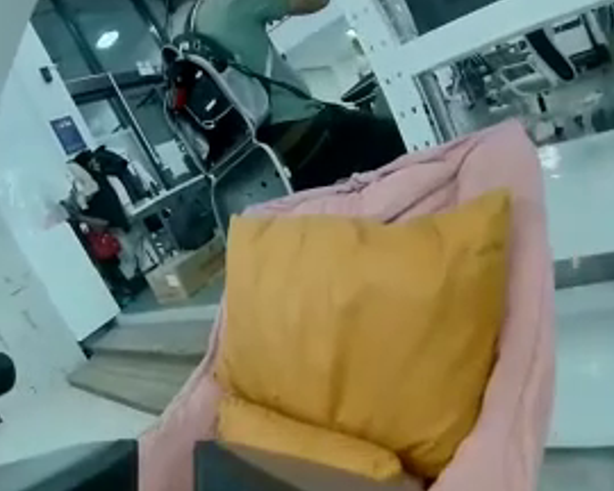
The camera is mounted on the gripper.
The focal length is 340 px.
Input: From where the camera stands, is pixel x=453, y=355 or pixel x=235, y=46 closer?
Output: pixel x=453, y=355
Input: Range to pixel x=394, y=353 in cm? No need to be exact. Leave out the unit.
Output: 45
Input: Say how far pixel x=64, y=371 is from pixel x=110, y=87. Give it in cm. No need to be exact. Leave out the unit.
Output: 362
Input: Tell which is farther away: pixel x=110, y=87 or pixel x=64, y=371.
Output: pixel x=110, y=87
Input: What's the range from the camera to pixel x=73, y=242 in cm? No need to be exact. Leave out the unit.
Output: 254
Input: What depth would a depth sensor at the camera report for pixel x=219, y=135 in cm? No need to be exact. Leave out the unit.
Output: 107
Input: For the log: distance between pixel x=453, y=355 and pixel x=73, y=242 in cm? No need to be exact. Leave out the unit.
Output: 305
